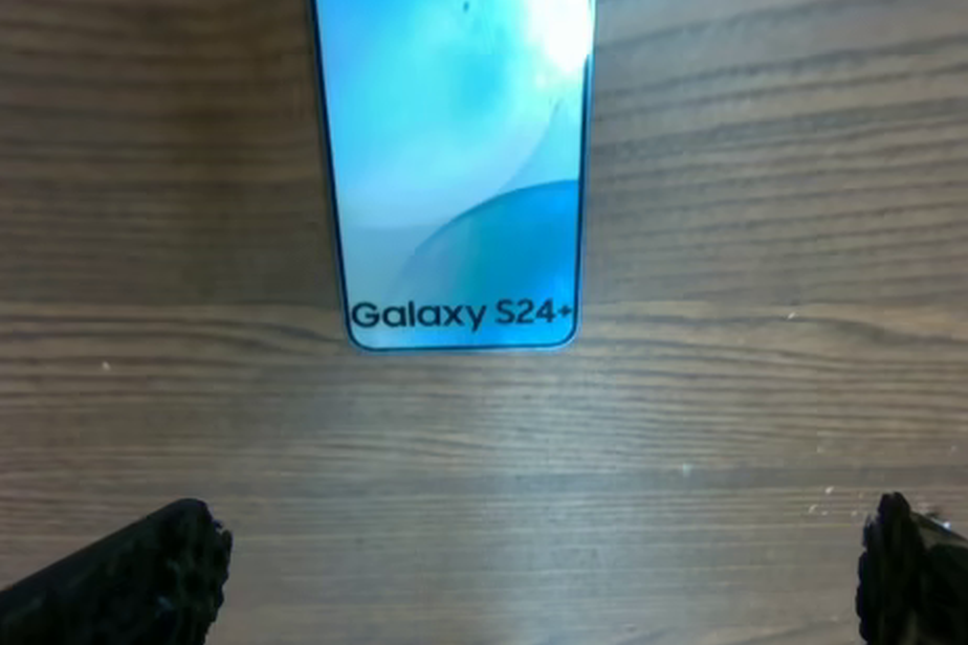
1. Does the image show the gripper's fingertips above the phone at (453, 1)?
No
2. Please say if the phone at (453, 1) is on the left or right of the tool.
Left
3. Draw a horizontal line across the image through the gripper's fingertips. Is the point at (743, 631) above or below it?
Below
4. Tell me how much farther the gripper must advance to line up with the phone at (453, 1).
123 mm
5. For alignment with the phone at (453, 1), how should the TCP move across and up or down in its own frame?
25 mm to the left, then 64 mm up
